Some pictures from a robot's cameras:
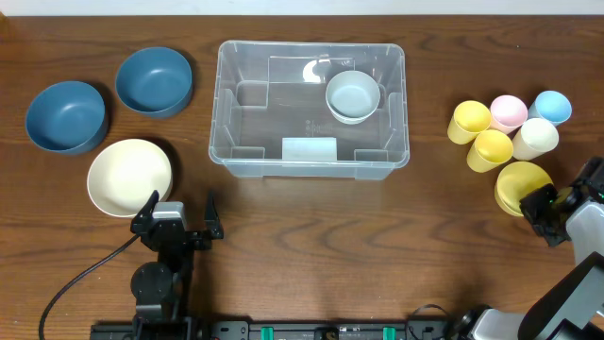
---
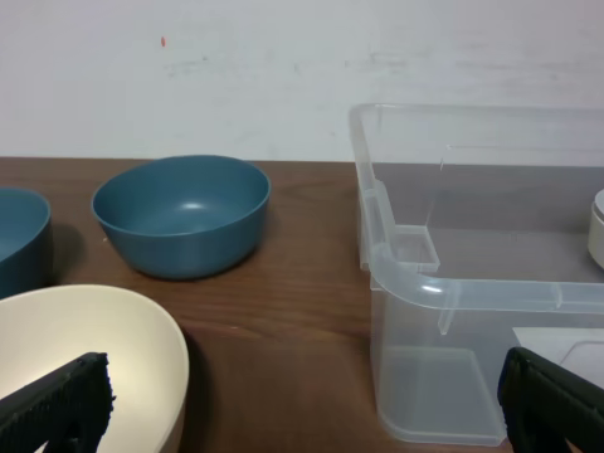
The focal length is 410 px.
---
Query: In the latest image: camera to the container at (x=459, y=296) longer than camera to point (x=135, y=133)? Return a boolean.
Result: False
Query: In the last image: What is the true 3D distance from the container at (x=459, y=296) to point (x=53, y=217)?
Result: The vector from the container at (x=459, y=296) to point (x=53, y=217) has a length of 466 millimetres.
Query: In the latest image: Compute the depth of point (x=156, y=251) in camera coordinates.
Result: The estimated depth of point (x=156, y=251) from the camera is 337 millimetres.
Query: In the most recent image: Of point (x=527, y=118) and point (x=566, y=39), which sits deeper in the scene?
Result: Of point (x=527, y=118) and point (x=566, y=39), the one farther from the camera is point (x=566, y=39).
